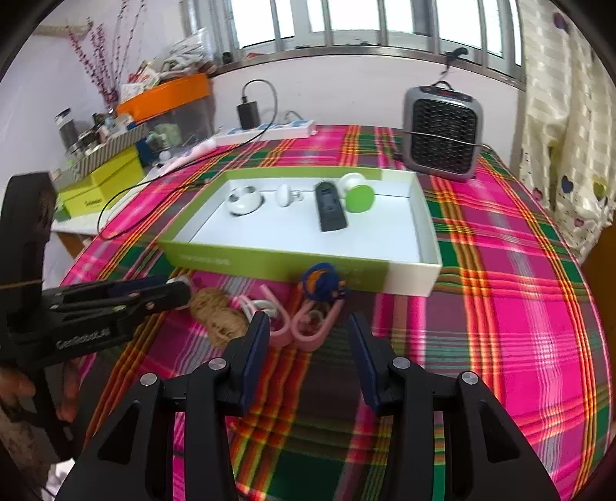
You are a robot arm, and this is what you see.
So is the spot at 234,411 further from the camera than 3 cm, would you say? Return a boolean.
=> true
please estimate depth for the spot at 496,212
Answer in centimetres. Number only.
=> 23.3
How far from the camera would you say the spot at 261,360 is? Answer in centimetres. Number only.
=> 8.8
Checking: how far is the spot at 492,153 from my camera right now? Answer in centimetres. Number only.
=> 39.9
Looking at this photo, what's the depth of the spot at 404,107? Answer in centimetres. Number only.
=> 26.0
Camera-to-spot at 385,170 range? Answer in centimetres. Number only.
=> 24.3
